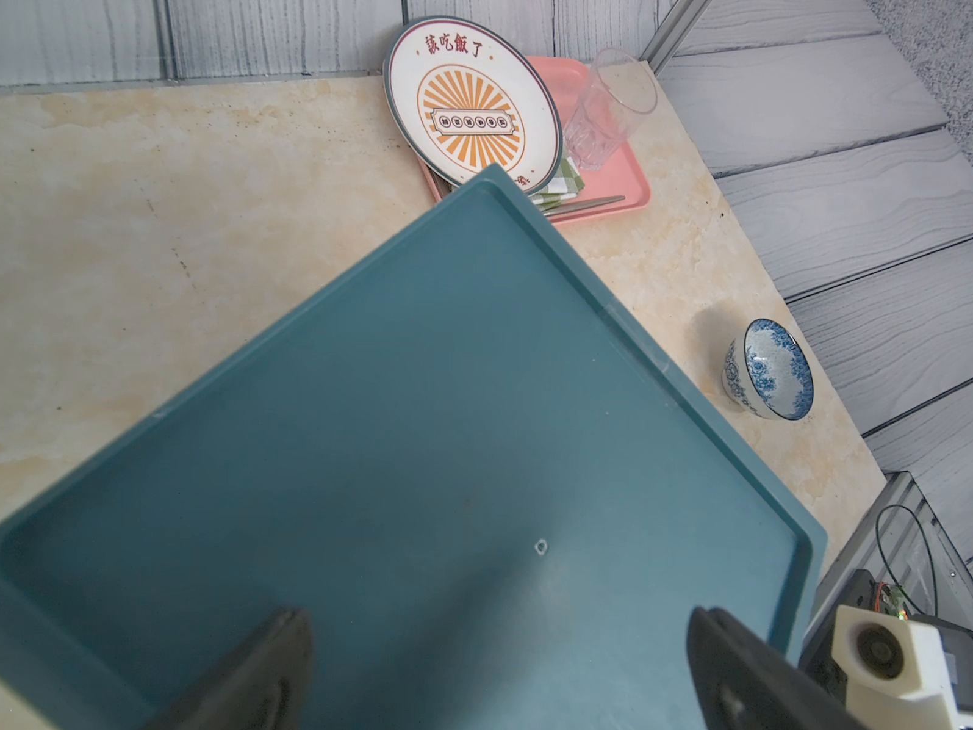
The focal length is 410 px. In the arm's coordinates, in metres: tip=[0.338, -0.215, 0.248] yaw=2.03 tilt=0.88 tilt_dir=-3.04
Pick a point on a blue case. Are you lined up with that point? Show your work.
Blue case: pixel (458, 413)
Going straight down, the gripper lands at: (443, 600)
Offset right in the picture ~ 0.002 m
Offset up in the picture ~ 0.054 m
Picture right, in the arm's axes = (cos(yaw), sin(yaw)) = (cos(2.03), sin(2.03)) = (-0.443, 0.896)
Picture up, in the arm's axes = (-sin(yaw), cos(yaw)) = (-0.896, -0.443)
Move = offset right * picture right + offset up * picture up = 0.002 * (-0.443, 0.896) + 0.054 * (-0.896, -0.443) = (-0.049, -0.022) m
Target = tip + move = (0.338, -0.215) + (-0.049, -0.022) = (0.289, -0.237) m
Distance to move = sqrt((-0.049)**2 + (-0.022)**2) = 0.054 m
Lined up (within 0.02 m)? 0.054 >= 0.02, so no
